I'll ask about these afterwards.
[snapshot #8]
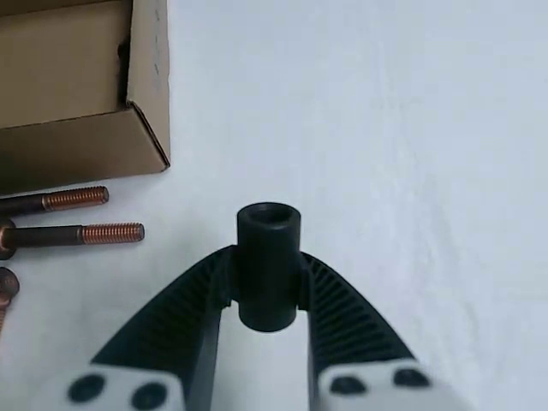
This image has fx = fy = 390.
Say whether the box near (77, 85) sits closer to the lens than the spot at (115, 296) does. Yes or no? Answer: no
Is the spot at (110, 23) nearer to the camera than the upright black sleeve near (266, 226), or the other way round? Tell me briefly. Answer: It's the upright black sleeve near (266, 226).
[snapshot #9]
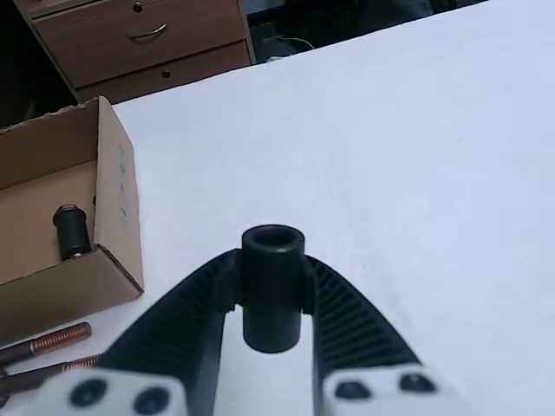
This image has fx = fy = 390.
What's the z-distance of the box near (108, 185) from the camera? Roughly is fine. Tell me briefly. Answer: Its depth is about 22 centimetres.
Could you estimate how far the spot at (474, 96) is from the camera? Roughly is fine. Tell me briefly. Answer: 28 centimetres, roughly.
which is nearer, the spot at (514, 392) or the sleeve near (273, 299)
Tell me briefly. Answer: Should be the sleeve near (273, 299).
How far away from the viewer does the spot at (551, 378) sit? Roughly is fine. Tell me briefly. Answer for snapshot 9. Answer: That's 16 centimetres.
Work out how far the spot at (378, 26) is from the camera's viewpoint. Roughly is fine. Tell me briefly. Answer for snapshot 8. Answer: The camera is 24 centimetres from the spot at (378, 26).
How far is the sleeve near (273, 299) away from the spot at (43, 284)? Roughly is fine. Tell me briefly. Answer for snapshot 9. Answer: 14 centimetres
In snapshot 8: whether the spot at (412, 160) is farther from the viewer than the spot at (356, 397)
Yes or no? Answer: yes
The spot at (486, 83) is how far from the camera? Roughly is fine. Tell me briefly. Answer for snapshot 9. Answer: The depth is 28 centimetres.
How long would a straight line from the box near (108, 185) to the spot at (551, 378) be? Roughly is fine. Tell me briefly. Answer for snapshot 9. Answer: Approximately 23 centimetres.
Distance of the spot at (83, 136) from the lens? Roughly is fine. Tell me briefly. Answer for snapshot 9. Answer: The depth is 29 centimetres.
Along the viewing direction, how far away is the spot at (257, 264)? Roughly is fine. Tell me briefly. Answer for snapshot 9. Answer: 12 centimetres or so.
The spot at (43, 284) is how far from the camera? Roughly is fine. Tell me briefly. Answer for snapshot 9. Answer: About 19 centimetres.
